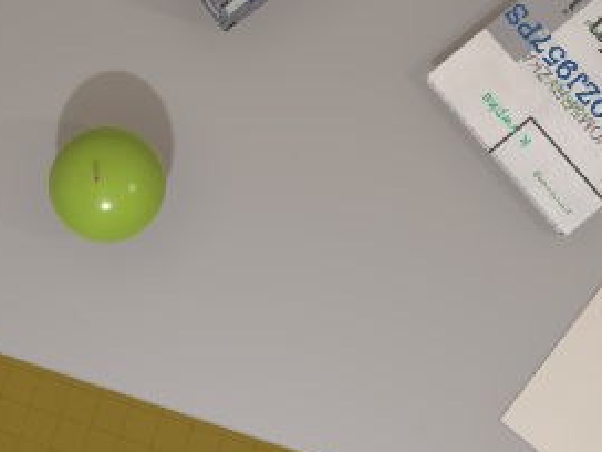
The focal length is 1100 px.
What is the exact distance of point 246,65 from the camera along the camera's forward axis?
2.145ft

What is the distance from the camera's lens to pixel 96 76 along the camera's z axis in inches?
25.78

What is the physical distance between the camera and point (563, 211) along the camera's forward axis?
634 millimetres

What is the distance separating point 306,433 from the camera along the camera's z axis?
0.644m

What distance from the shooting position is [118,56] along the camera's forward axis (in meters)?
0.655

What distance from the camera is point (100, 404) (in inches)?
60.66

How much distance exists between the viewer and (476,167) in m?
0.649
